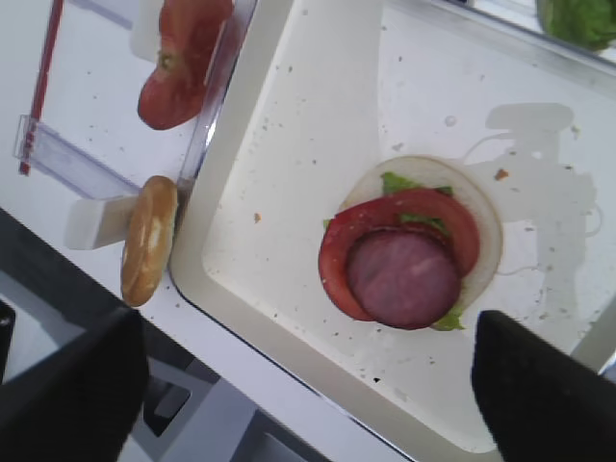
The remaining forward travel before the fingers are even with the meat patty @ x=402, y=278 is 11.9cm.
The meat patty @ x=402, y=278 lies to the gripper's right.
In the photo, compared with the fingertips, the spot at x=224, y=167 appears higher.
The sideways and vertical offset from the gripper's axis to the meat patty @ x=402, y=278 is 4.9cm to the right and 4.7cm down.
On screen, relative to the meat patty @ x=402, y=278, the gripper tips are lower.
